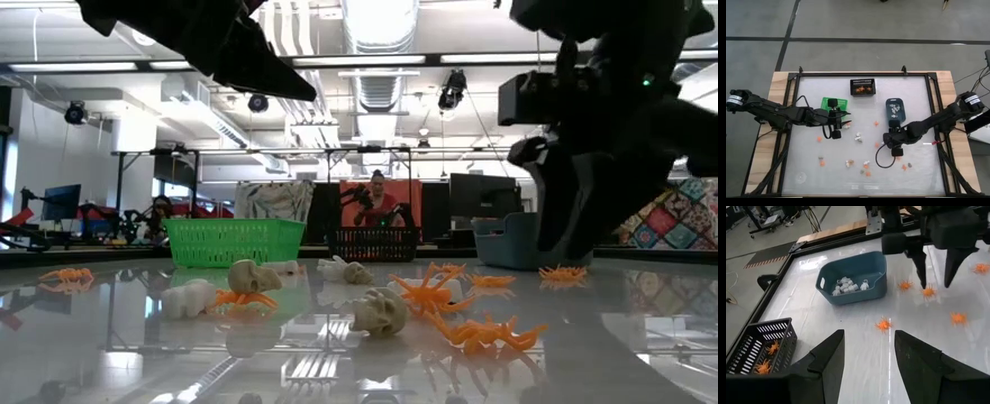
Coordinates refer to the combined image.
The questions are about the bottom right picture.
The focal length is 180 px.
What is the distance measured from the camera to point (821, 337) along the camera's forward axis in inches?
14.11

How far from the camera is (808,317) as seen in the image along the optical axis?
16.12 inches

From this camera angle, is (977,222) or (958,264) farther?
(958,264)

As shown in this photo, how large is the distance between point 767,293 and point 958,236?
1.591 ft

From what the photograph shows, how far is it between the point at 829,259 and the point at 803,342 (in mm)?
301

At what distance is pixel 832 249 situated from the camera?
23.63 inches

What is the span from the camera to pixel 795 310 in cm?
44.3

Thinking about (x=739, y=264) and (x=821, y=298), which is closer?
(x=821, y=298)

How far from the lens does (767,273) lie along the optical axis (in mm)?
2565

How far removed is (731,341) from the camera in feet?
5.771

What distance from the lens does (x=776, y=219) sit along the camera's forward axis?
3866 millimetres

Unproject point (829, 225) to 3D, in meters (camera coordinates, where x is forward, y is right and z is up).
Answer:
(3.018, -0.493, 1.361)

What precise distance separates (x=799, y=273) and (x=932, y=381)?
21.93 inches

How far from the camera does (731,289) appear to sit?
8.370 feet

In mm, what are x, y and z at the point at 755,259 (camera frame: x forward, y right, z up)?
(3044, -1776, 800)

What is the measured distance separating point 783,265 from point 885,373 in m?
0.506

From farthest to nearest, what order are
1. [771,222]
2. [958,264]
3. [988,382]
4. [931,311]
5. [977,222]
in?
[771,222], [931,311], [958,264], [977,222], [988,382]
